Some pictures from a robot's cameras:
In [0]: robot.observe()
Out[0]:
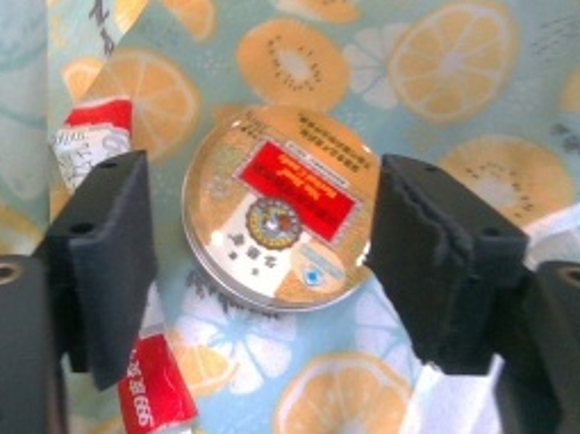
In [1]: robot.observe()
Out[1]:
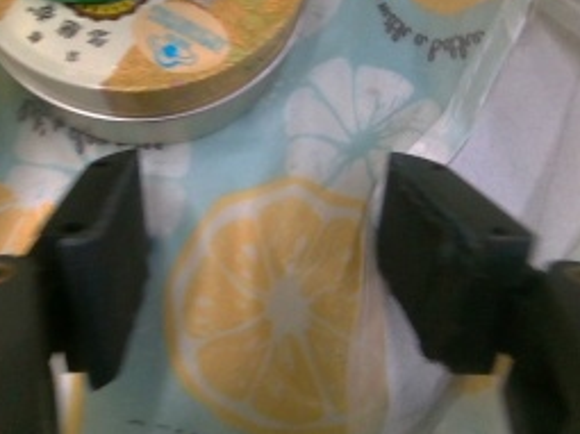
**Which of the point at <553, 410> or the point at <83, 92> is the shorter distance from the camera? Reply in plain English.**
The point at <553, 410>, it seems.

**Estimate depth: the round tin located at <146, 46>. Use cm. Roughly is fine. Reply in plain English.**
Roughly 9 cm from the viewpoint.

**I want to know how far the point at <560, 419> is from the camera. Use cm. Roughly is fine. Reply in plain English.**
The camera is 7 cm from the point at <560, 419>.

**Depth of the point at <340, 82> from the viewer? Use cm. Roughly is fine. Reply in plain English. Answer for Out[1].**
Somewhere near 12 cm.

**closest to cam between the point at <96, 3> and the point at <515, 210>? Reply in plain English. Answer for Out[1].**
Pretty sure it's the point at <96, 3>.

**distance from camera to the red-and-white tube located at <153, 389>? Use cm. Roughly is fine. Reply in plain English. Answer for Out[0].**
That's 13 cm.

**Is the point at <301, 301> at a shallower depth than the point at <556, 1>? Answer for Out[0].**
Yes

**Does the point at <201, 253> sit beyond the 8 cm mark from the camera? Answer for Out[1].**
Yes

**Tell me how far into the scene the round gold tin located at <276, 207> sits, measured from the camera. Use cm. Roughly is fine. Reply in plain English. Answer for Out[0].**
Maybe 16 cm.

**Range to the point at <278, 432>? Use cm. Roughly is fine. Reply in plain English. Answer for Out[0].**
16 cm, roughly.

